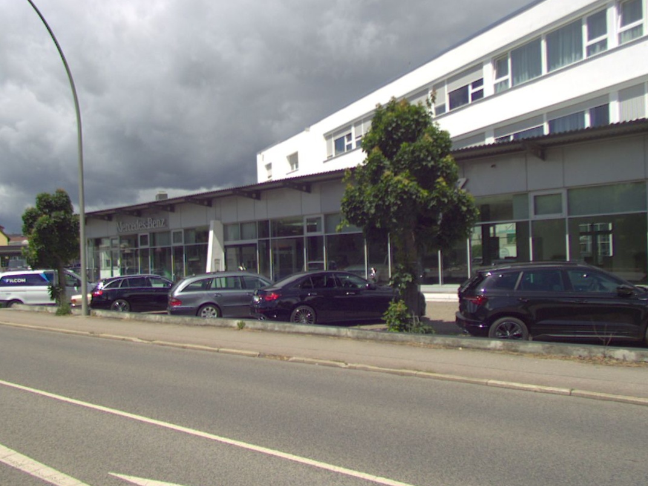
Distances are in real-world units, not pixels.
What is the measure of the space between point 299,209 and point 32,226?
11771mm

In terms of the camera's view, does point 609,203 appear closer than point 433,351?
No

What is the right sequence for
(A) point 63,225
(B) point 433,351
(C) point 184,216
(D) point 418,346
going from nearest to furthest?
(B) point 433,351, (D) point 418,346, (A) point 63,225, (C) point 184,216

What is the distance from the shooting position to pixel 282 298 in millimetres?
14874

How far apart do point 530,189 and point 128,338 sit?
14.8 metres

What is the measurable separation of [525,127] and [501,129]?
1.38 metres

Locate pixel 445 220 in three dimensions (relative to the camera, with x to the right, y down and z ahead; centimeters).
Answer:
(251, -46, 1297)

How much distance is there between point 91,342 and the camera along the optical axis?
12.2 meters

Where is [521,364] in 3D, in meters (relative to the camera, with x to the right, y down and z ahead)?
(2.78, 1.68, 8.85)

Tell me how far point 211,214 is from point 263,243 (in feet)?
12.8

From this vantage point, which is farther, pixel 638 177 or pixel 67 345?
pixel 638 177

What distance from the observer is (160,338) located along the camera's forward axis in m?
12.6

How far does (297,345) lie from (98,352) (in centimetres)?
371

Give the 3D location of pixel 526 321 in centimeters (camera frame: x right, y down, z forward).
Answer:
(368, 141, 1152)

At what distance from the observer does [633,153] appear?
64.1 feet

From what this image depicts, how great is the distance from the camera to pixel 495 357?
9509mm

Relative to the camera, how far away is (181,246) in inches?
1363

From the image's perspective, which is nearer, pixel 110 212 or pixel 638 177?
pixel 638 177

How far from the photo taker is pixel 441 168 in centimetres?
1244

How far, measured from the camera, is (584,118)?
22.4m

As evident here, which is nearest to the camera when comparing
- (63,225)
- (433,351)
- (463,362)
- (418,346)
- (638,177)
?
(463,362)

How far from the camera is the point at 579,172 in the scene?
20488 millimetres

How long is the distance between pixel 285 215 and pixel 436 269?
751 centimetres
